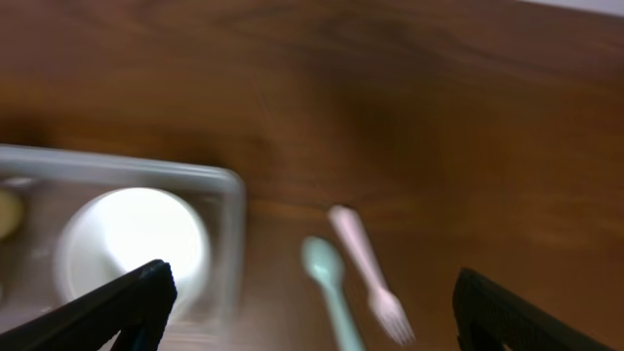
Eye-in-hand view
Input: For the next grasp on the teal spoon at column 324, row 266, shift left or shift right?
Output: right
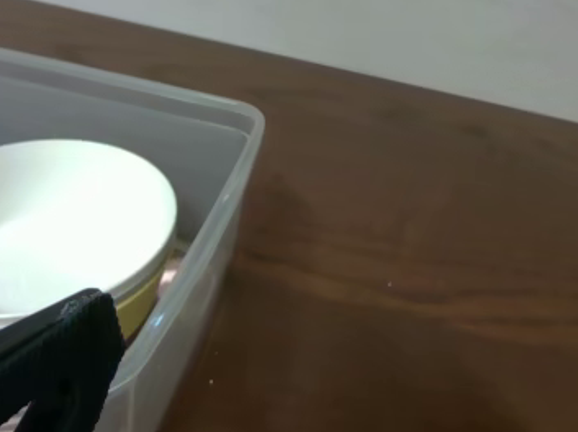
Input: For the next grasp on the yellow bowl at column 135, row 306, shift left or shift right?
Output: left
